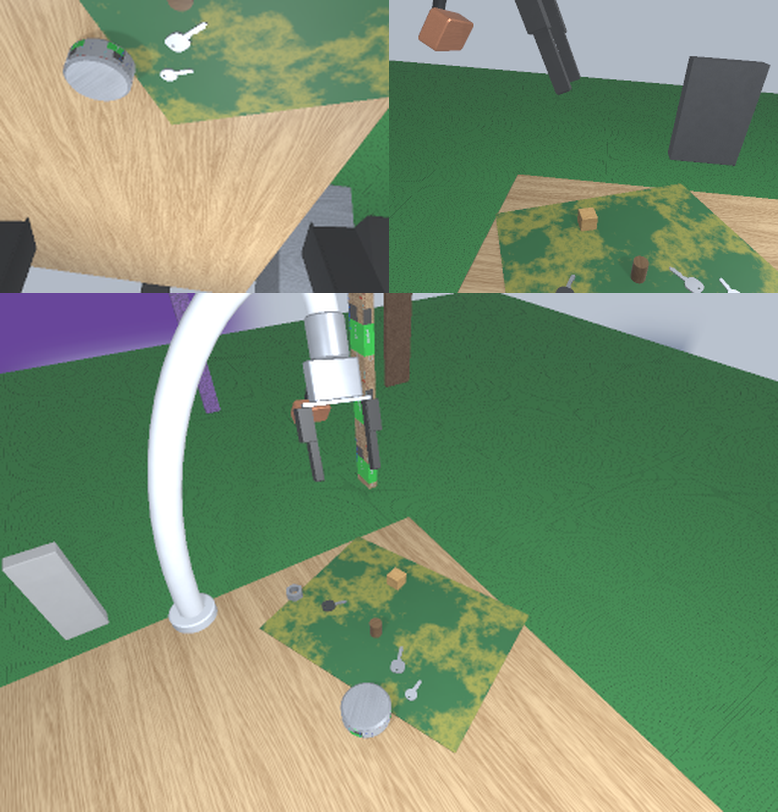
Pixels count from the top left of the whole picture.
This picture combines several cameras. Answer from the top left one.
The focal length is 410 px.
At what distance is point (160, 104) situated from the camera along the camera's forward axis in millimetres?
589

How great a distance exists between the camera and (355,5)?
1.352 ft

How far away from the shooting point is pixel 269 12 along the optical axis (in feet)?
1.406

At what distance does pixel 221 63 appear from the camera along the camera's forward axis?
50.2 centimetres

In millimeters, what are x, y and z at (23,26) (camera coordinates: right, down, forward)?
(-206, -143, 482)

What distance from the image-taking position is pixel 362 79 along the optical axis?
0.502 meters

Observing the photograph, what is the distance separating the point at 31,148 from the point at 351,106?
21.79 inches

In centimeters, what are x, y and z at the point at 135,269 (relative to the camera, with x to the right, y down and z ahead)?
(-22.3, 45.8, 152.8)

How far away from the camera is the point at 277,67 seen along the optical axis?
1.633 ft

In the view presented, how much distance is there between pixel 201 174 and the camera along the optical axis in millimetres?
775

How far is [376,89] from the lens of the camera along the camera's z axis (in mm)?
515

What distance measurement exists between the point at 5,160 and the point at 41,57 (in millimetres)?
376

